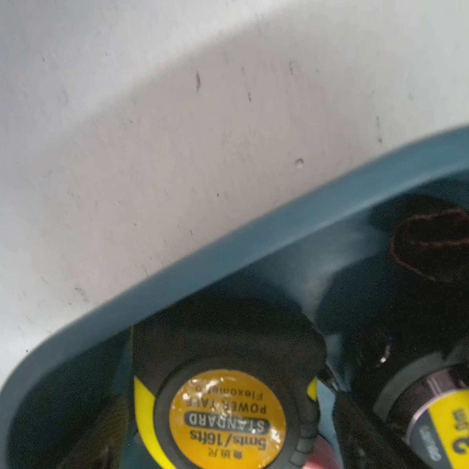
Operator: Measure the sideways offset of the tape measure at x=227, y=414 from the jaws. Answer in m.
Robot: Close to 0.005 m right.
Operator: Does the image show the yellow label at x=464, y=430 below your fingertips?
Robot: Yes.
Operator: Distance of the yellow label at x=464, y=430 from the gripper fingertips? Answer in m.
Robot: The yellow label at x=464, y=430 is 0.083 m away.
